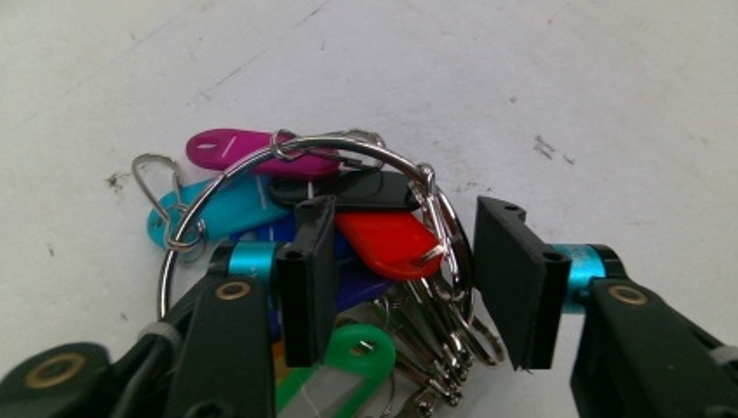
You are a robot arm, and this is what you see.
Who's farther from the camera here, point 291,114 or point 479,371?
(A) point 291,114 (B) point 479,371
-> (A)
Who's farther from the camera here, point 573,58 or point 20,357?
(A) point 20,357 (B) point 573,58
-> (B)
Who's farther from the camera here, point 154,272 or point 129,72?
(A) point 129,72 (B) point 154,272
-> (A)
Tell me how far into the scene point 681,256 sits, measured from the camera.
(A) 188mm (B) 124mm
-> (B)
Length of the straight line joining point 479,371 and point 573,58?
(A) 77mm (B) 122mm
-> (B)
